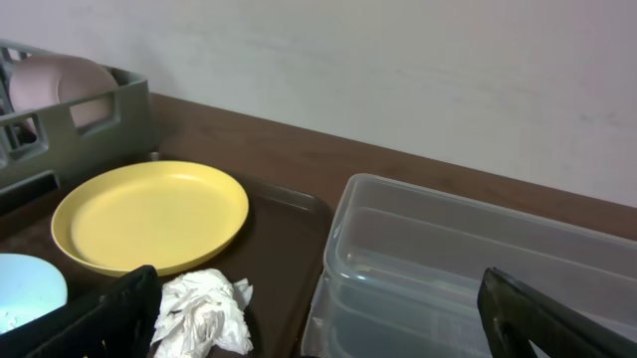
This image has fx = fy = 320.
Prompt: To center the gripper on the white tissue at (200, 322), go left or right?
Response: Left

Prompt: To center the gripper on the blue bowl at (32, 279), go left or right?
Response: Left

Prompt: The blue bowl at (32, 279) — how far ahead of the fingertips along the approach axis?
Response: ~9.8 centimetres

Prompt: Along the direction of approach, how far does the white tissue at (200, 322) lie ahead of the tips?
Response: ~9.1 centimetres

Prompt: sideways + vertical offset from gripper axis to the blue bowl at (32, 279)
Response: 19.5 centimetres to the left, 8.4 centimetres down

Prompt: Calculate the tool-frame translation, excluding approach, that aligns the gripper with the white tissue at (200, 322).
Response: 8.2 centimetres to the left, 11.6 centimetres down

